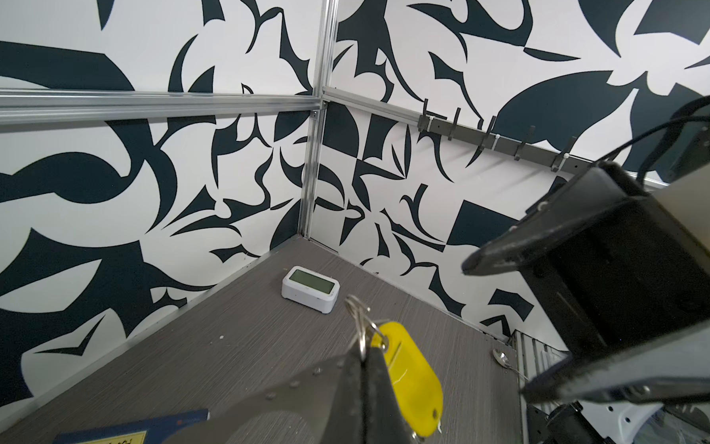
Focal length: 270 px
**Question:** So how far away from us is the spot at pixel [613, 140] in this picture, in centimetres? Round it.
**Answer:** 52 centimetres or so.

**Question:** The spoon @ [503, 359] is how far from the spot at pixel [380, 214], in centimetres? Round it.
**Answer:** approx 47 centimetres

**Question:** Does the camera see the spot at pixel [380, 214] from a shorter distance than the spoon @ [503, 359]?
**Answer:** no

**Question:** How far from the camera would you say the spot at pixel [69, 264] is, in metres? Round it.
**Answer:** Depth: 0.42 metres.

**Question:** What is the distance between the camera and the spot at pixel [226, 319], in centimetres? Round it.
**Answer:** The spot at pixel [226, 319] sits about 61 centimetres away.

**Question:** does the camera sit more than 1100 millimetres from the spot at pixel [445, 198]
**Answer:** no

